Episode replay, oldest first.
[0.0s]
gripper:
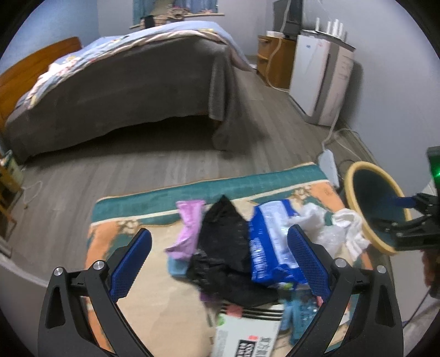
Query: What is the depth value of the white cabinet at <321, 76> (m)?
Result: About 0.688 metres
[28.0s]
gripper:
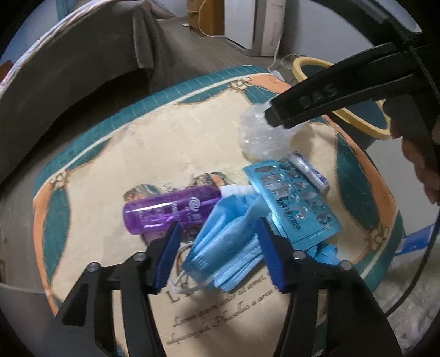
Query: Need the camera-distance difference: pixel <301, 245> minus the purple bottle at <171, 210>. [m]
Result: About -0.023 metres
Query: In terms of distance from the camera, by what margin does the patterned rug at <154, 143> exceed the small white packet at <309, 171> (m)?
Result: About 0.040 metres
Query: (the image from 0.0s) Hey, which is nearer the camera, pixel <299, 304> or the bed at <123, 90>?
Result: Pixel <299, 304>
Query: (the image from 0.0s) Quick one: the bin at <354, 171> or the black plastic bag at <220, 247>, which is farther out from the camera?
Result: The bin
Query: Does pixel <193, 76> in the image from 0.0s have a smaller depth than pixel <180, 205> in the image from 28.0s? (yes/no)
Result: No
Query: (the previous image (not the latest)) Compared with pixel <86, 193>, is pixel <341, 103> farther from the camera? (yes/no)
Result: Yes
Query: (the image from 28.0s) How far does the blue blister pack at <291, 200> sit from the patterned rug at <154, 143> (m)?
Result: About 0.170 metres
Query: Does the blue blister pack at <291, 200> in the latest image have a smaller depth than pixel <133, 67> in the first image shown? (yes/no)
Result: Yes
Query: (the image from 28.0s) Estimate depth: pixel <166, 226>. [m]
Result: About 0.134 metres
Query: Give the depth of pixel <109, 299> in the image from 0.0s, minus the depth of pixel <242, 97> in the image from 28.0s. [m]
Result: -0.185 metres
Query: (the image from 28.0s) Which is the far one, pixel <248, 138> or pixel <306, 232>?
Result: Pixel <248, 138>
